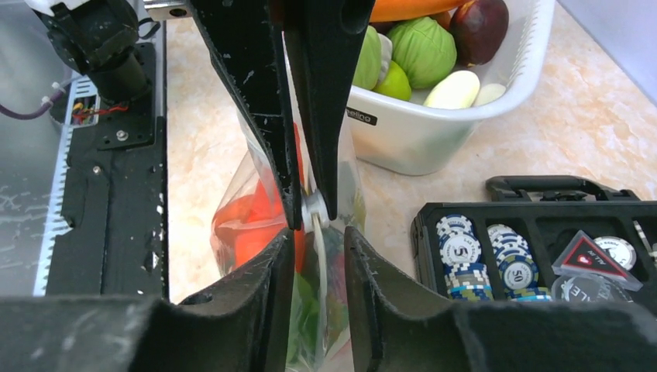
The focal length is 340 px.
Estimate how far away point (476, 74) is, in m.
0.47
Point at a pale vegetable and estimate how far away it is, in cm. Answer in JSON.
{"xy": [452, 96], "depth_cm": 41.8}
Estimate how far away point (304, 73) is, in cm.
9.2
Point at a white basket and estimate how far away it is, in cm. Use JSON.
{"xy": [409, 136], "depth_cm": 33.5}
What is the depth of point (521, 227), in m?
0.34
